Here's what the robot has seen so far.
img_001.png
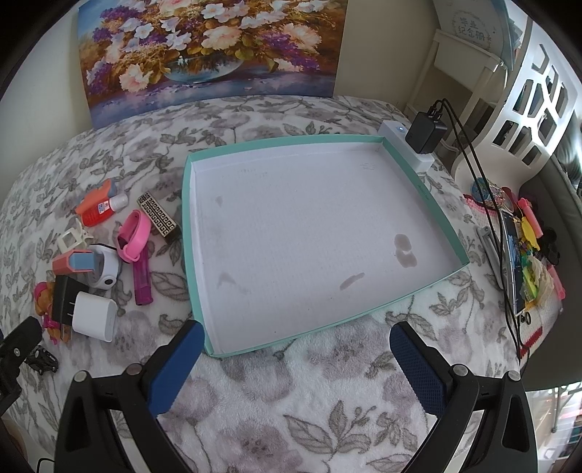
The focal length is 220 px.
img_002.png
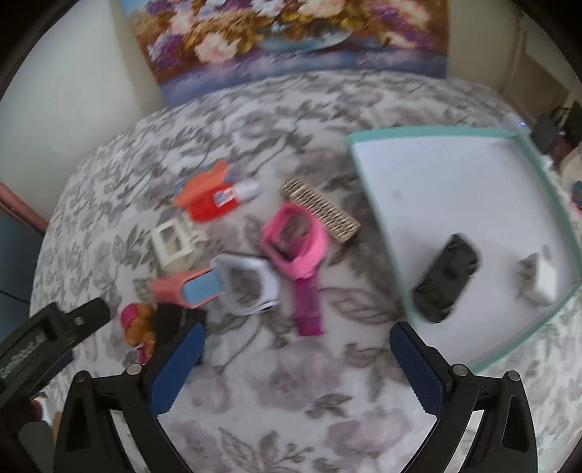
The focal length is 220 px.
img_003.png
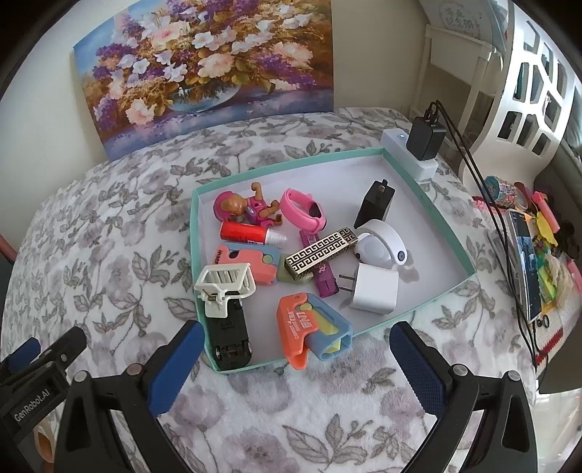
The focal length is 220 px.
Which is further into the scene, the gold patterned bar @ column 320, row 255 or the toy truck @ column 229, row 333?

the gold patterned bar

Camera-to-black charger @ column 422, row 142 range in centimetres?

27.0 cm

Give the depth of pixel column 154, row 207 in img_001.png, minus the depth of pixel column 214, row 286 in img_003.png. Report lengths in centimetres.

3.3 cm

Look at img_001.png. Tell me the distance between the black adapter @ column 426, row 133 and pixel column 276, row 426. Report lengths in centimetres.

41.5 cm

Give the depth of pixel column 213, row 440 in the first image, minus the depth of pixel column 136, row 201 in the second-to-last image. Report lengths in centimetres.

-16.5 cm

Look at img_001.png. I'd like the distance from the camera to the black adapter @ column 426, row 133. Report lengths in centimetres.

26.4 cm

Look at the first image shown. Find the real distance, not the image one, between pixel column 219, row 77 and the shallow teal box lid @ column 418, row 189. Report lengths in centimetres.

43.1 cm

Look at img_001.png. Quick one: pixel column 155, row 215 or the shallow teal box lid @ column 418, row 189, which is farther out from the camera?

the shallow teal box lid @ column 418, row 189

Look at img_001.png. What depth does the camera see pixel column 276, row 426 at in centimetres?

14.8 cm

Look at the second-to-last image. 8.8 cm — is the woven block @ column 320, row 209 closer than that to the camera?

no

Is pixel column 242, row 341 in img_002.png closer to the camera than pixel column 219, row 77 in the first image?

yes

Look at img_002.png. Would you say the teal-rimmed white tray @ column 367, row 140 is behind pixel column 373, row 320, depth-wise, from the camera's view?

yes

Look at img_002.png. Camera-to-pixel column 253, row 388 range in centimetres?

17.1 cm

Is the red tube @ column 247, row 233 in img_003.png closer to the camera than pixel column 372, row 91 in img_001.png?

yes

